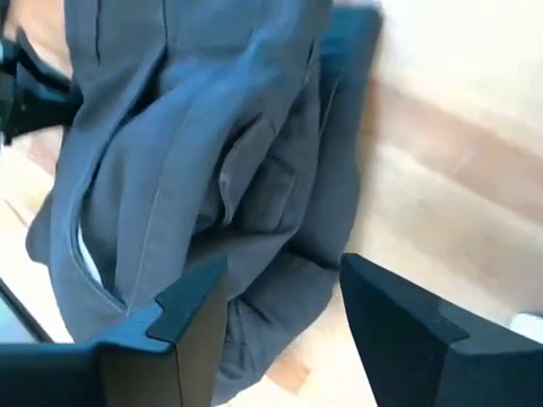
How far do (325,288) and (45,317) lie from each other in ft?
1.002

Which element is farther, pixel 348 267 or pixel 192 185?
pixel 192 185

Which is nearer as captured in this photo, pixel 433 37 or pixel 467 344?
pixel 467 344

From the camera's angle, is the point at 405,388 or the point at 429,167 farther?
the point at 429,167

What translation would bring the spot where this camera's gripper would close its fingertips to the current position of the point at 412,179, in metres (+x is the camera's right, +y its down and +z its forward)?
(0.076, -0.033, 0.106)

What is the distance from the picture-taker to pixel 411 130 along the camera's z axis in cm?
21.4

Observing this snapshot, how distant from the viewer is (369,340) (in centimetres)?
8.7

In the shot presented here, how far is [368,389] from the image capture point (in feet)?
0.756

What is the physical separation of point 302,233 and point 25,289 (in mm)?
328

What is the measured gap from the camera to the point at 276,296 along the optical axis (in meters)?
0.213

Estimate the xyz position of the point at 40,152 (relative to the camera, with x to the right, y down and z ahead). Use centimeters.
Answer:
(-23.4, -5.2, 35.5)

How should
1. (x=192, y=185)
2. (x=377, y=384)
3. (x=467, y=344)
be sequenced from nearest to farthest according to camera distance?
(x=467, y=344)
(x=377, y=384)
(x=192, y=185)

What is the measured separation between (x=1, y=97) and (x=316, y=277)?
245 millimetres

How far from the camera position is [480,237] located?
202 mm

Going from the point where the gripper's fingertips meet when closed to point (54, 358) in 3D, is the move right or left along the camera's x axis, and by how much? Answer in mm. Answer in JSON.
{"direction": "left", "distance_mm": 25}

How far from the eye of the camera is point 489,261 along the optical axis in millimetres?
201

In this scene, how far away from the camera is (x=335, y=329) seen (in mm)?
237

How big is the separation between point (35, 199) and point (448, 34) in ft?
1.262

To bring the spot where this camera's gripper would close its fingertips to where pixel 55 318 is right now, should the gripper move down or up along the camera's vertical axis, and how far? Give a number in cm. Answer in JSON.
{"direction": "down", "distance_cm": 9.7}

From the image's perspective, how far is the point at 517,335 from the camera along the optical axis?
0.062 m

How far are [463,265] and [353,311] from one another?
139 millimetres

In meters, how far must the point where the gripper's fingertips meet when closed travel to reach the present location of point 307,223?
0.117

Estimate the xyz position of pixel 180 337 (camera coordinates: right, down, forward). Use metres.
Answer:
(-0.015, 0.022, 0.059)

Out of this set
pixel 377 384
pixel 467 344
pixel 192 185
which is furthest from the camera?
pixel 192 185

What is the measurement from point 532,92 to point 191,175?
175 mm

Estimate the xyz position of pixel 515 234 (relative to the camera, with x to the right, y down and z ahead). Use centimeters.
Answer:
(12.7, 1.6, 19.6)

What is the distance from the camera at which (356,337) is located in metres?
0.095
